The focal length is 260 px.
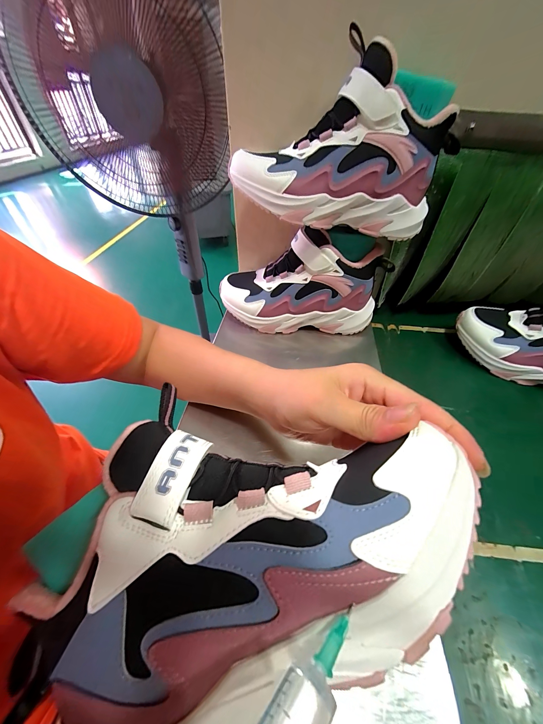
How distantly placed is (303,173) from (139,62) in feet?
1.740

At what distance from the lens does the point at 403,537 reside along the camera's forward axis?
0.106 metres

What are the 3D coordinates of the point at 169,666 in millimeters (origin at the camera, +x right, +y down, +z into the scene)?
(-40, 119, 101)

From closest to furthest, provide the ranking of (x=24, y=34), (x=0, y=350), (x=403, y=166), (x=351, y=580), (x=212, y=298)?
(x=351, y=580), (x=0, y=350), (x=403, y=166), (x=24, y=34), (x=212, y=298)

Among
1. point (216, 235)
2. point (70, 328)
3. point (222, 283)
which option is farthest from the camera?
point (216, 235)

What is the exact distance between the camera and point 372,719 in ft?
0.504

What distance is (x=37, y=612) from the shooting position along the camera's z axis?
4.69 inches

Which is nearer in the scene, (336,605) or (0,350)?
(336,605)

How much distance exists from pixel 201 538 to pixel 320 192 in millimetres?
310

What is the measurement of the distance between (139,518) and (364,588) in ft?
0.334

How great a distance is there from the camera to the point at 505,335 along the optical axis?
36.2cm

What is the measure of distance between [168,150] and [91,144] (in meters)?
0.175

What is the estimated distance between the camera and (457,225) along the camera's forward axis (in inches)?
13.72

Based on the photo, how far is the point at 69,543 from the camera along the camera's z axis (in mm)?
131

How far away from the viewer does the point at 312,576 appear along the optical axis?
0.341ft

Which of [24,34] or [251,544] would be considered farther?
[24,34]

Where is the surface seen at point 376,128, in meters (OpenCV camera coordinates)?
(0.102, -0.226, 0.251)

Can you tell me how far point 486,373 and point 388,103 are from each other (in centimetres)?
36.8

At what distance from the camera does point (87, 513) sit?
0.434ft

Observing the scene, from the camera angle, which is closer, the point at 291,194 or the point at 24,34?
the point at 291,194

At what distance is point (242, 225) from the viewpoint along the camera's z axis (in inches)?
17.16

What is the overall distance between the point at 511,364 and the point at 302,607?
42.5cm

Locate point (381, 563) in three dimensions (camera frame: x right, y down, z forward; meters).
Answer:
(0.044, 0.080, 0.103)
